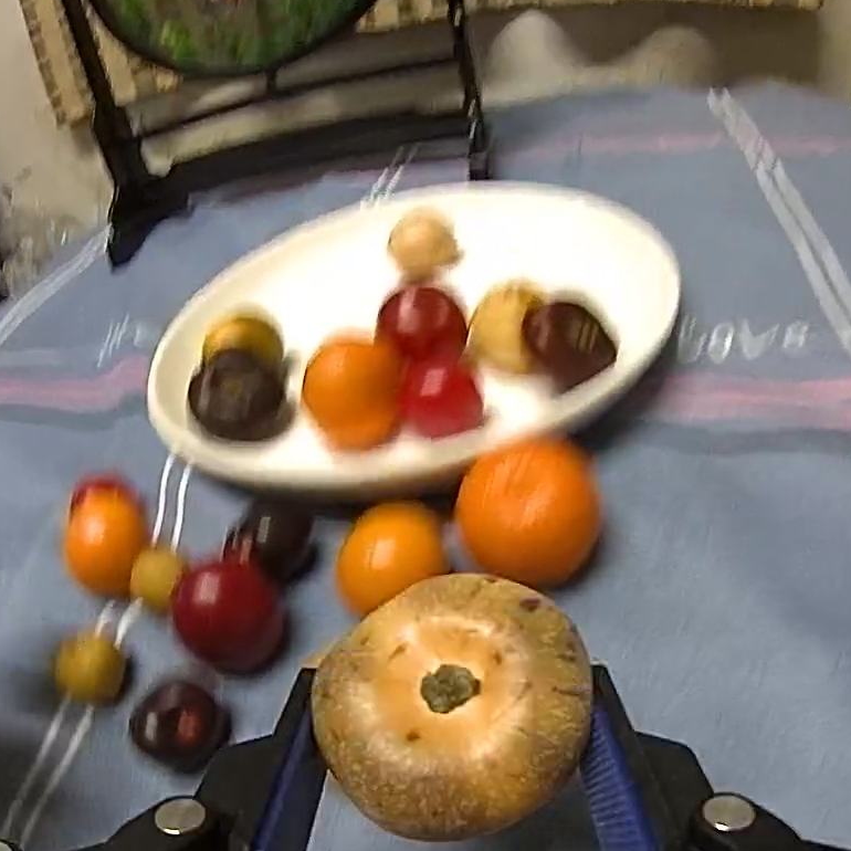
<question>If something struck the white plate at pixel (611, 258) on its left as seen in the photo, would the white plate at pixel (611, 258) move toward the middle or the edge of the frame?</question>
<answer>the edge</answer>
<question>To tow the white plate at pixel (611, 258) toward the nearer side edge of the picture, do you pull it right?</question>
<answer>yes</answer>
